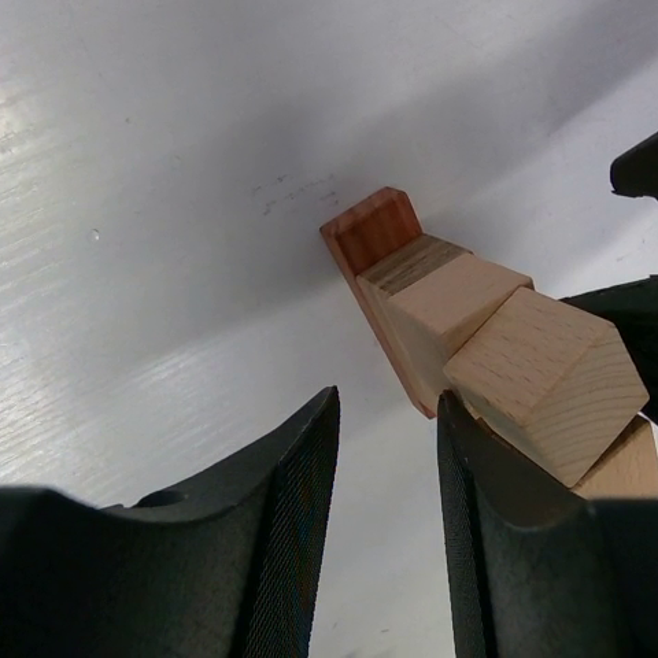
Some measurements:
| left or right the top cube | right |
| camera depth of the top cube (inches) | 4 |
